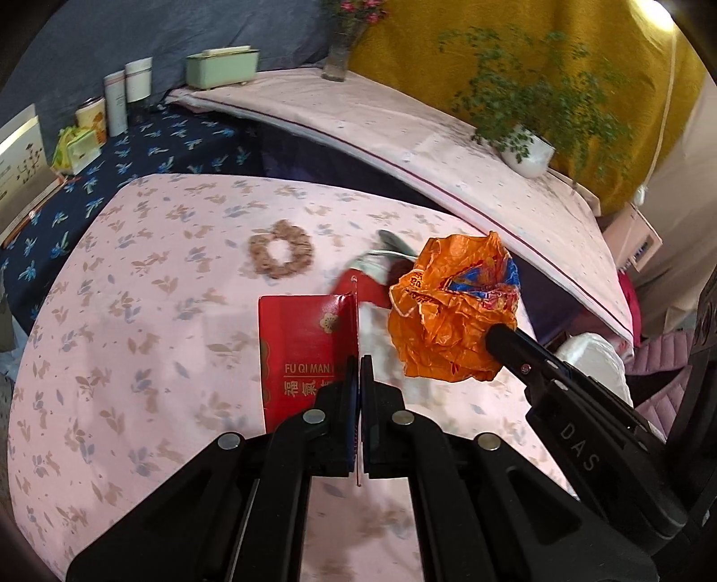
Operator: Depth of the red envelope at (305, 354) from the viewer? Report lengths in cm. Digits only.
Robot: 13.1
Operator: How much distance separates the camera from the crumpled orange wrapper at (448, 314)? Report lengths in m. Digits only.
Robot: 0.164
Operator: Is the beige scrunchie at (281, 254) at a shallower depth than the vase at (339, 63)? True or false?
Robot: true
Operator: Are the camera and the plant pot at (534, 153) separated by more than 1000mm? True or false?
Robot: false
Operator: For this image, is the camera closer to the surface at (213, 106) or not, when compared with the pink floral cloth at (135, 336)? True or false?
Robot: false
